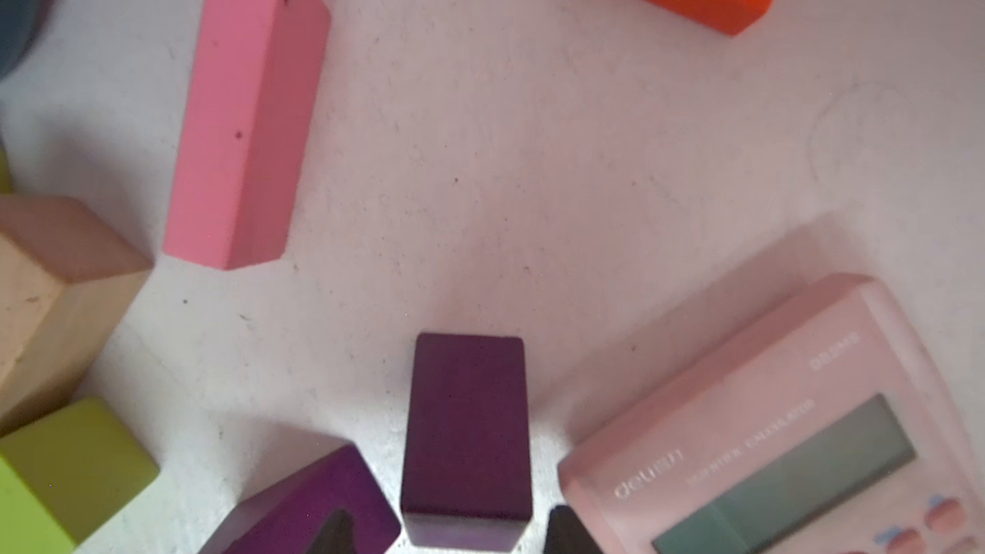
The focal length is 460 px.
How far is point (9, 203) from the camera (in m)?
0.106
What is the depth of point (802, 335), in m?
0.104
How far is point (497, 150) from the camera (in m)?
0.120
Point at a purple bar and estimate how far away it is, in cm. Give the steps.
Pixel: (467, 493)
Edges: (406, 439), (528, 445)
Apparent span = sqrt((528 - 406)^2 + (445 - 439)^2) = 122 px
Physical span ≈ 2.9 cm
Distance = focal length * physical span / apparent span = 460 * 2.9 / 122 = 10.9 cm
